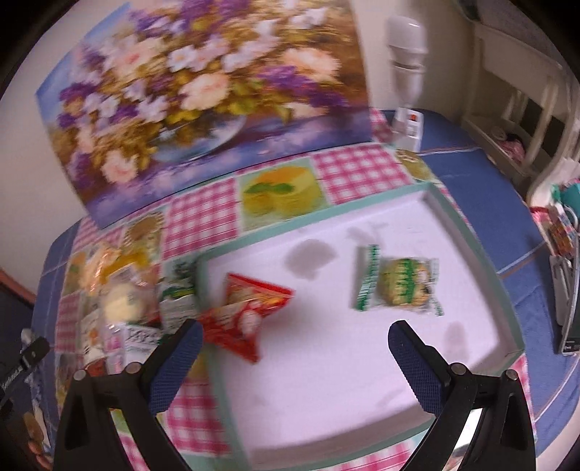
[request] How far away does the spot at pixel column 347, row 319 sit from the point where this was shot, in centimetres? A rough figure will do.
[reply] 20cm
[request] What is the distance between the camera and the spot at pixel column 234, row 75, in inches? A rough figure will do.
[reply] 9in
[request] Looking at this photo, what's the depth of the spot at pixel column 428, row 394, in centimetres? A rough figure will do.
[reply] 6cm
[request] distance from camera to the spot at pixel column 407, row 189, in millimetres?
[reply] 231mm
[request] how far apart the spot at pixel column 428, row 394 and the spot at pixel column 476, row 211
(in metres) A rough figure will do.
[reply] 0.29m
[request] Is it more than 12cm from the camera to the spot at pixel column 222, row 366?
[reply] yes
